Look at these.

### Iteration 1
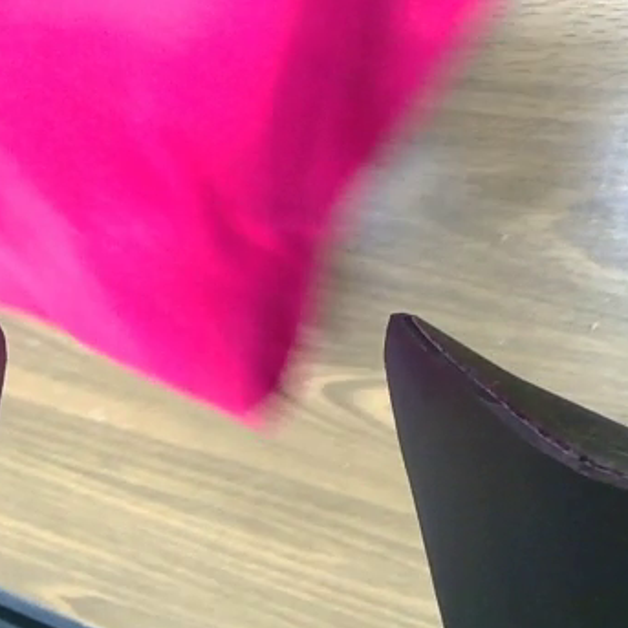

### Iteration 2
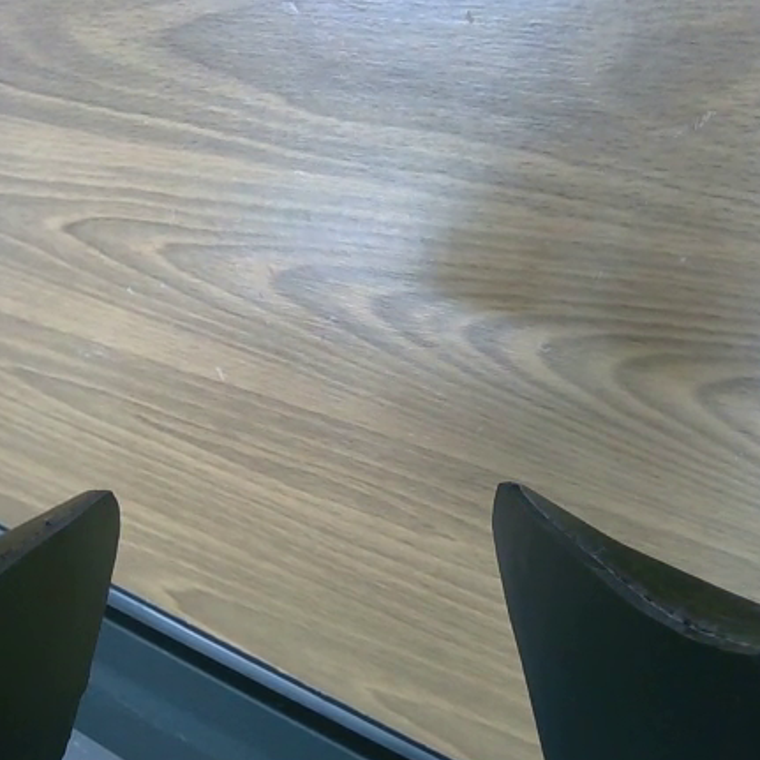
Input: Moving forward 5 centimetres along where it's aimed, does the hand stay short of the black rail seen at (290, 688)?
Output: Nope.
